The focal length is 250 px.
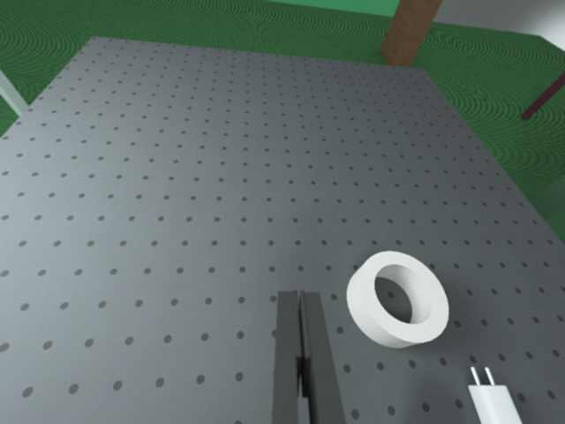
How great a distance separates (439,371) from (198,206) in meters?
0.409

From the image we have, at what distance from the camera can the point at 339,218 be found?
0.430m

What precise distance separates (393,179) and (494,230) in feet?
0.654

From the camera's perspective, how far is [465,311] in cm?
36.0

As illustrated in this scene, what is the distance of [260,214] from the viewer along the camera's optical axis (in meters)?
0.416

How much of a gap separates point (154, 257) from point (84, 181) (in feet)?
0.650

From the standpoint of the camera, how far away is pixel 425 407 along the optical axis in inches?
11.29

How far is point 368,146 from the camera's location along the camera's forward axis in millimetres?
557

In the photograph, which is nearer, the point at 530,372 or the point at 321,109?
the point at 530,372

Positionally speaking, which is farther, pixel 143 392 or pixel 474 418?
pixel 474 418

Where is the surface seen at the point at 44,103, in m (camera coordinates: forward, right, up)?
(0.512, -0.493, 0.224)

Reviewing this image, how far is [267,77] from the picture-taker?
0.682 meters

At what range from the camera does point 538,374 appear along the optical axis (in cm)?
32.2

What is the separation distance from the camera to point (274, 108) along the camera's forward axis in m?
0.600

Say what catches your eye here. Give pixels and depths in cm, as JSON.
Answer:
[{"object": "plug", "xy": [493, 402], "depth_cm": 27.5}]

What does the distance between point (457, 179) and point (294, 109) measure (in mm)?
397

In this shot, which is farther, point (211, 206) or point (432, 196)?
point (432, 196)

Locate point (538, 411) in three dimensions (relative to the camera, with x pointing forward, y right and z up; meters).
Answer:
(0.298, 0.309, -0.240)
